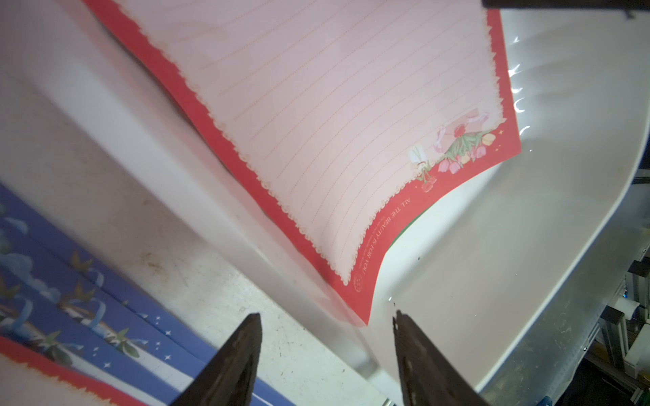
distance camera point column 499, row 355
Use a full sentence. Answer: Point column 499, row 355 sits 143 mm from the camera.
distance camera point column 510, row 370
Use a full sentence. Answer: Point column 510, row 370 sits 344 mm from the camera.
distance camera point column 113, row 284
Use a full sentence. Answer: Point column 113, row 284 sits 107 mm from the camera.
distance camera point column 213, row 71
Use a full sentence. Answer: Point column 213, row 71 sits 102 mm from the camera.
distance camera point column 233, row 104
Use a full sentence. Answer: Point column 233, row 104 sits 108 mm from the camera.
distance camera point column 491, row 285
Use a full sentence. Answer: Point column 491, row 285 sits 167 mm from the camera.
